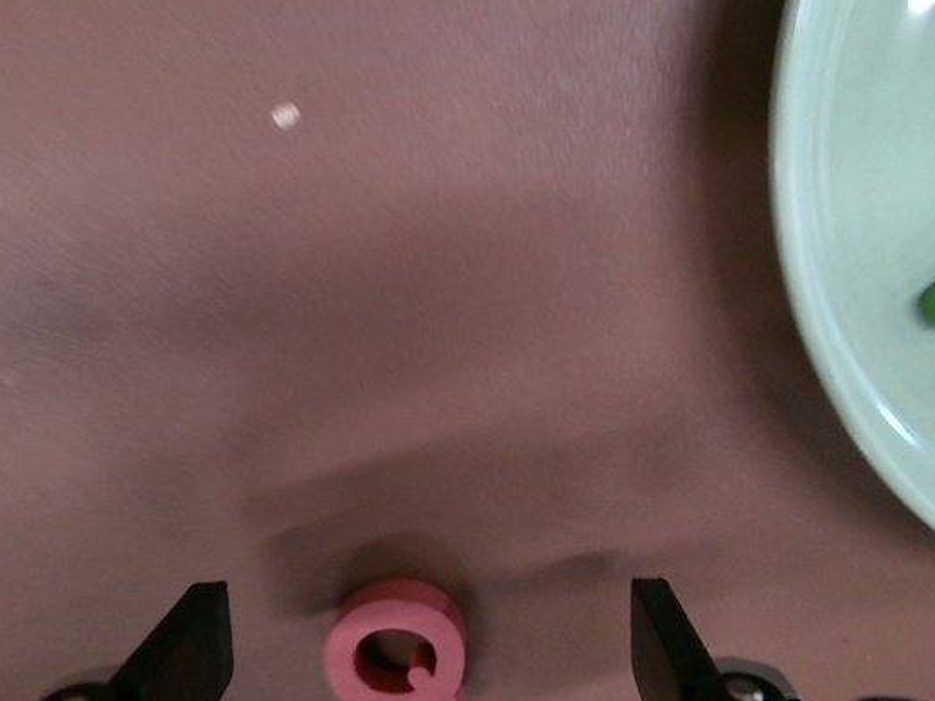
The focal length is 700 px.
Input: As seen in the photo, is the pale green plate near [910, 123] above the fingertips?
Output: yes
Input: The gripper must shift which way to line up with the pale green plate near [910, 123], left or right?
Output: right
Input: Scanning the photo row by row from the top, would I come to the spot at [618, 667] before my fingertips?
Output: no
